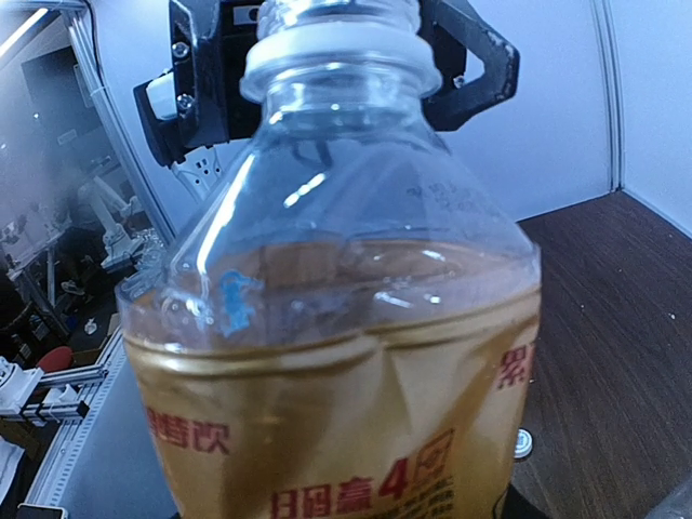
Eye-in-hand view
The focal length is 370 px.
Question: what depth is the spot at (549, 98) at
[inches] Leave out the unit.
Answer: 24.4

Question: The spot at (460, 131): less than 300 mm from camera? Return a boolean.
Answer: false

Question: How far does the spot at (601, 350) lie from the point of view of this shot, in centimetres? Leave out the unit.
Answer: 38.2

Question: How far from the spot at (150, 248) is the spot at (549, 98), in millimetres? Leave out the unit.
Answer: 1158

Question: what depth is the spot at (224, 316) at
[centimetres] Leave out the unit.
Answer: 4.8

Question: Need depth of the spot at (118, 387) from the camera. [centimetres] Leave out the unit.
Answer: 61.4

